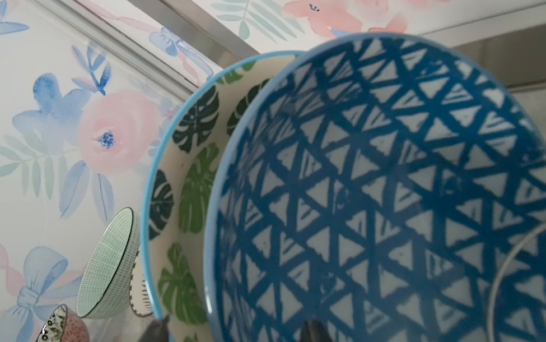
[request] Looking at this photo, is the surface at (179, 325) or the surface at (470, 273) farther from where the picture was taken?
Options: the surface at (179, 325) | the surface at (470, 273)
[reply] the surface at (470, 273)
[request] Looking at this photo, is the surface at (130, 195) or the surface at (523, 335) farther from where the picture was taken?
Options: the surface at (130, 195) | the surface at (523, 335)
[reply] the surface at (130, 195)
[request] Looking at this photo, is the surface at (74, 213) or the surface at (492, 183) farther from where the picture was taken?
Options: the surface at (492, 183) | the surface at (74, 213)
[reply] the surface at (74, 213)
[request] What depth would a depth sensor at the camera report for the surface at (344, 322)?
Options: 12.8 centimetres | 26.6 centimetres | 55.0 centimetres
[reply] 12.8 centimetres
